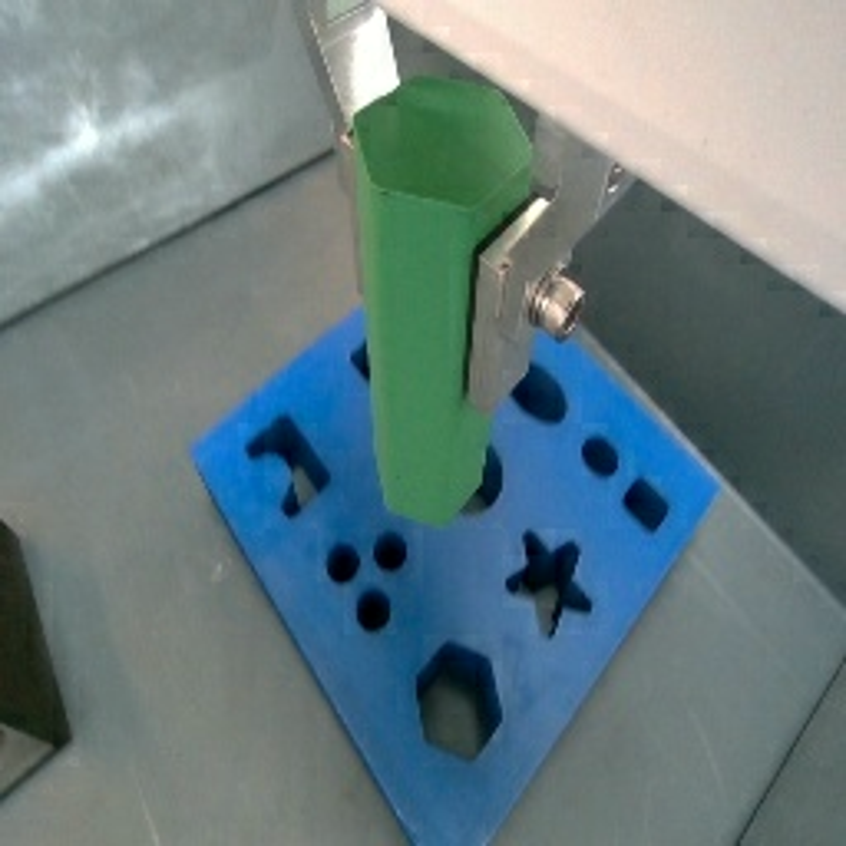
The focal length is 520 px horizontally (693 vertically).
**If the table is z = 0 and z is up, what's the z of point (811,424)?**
approx. 2.2 inches

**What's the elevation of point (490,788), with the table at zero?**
approx. 1.9 inches

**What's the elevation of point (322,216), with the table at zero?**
approx. 0.0 inches

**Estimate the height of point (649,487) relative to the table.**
approx. 1.8 inches

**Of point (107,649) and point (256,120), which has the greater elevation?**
point (256,120)

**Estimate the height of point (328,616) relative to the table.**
approx. 1.9 inches

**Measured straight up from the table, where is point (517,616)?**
approx. 1.9 inches

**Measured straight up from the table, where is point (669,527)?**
approx. 1.9 inches

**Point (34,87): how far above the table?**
approx. 3.3 inches

